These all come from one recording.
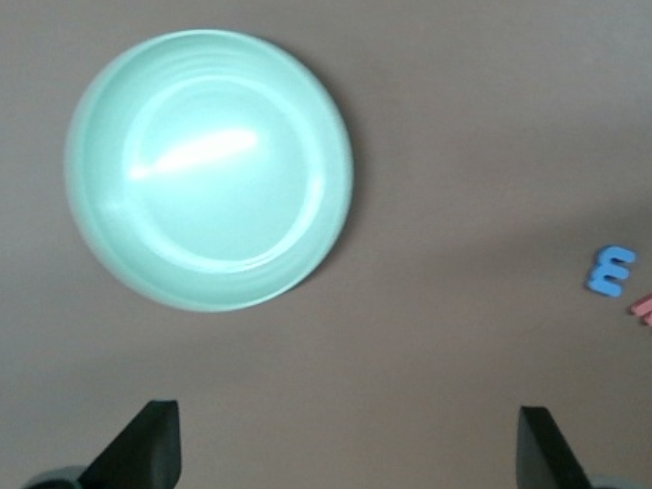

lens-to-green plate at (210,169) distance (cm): 43.4
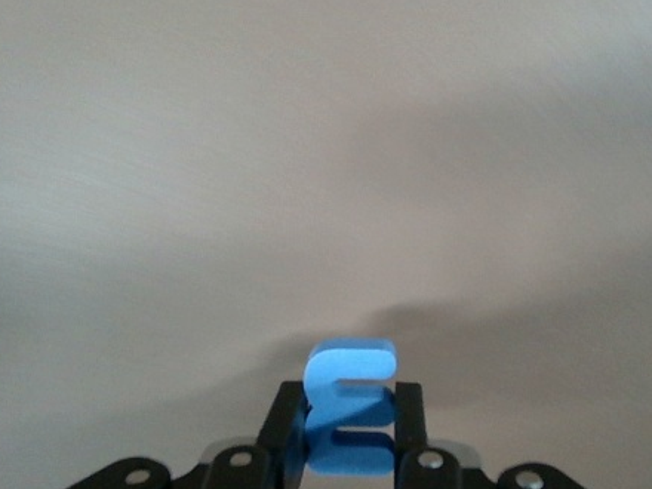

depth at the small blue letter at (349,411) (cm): 15.3
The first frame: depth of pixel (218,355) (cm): 46.8
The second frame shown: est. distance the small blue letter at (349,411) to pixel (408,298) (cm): 4.8
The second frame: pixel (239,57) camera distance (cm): 18.1
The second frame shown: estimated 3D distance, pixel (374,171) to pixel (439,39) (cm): 4.6
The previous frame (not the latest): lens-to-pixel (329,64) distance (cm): 41.6
